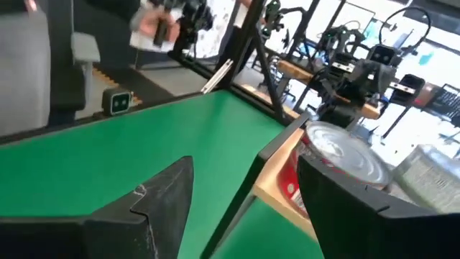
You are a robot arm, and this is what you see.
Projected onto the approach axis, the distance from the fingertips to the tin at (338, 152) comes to 0.117m.
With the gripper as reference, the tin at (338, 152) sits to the right.
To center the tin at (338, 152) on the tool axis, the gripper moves 0.100m to the right and 0.050m down.
